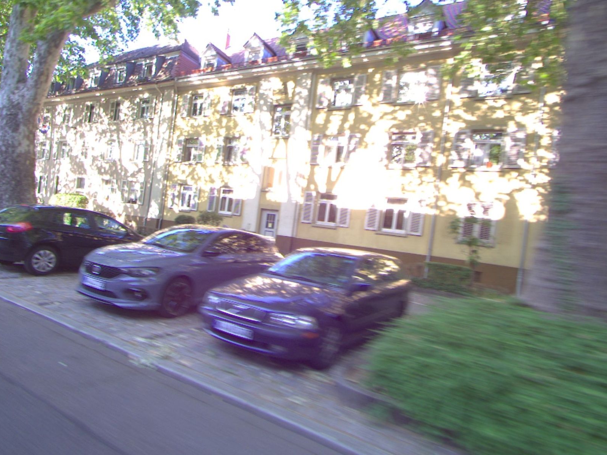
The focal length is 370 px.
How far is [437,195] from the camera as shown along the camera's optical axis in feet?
54.0

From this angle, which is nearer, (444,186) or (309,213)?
(444,186)

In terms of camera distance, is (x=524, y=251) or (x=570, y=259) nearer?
(x=570, y=259)

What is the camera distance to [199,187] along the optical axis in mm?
23317

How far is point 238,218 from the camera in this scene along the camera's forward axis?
71.2 ft

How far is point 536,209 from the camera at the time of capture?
1471cm

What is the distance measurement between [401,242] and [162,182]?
638 inches

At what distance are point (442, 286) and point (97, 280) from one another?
34.4 feet

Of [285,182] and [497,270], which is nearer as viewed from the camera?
[497,270]

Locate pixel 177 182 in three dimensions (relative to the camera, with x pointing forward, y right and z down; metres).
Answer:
(24.42, -8.29, -2.81)

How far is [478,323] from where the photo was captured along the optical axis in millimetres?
4026

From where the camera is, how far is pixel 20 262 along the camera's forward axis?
7.35m

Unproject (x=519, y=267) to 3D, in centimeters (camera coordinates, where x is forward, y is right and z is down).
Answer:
(1477, 832, 150)

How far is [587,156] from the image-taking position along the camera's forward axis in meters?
4.18

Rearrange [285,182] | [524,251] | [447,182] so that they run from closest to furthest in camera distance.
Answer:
[524,251] → [447,182] → [285,182]

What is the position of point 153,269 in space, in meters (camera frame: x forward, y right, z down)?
(5.42, -2.22, 0.60)

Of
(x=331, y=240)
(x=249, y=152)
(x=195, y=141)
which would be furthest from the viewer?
(x=195, y=141)

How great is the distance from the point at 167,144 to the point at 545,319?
2457 cm

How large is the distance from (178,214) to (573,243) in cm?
2286

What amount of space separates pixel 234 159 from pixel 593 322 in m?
20.6

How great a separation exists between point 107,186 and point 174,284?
26.2 metres

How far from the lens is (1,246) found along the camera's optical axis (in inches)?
285

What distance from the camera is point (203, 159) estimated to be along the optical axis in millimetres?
23385
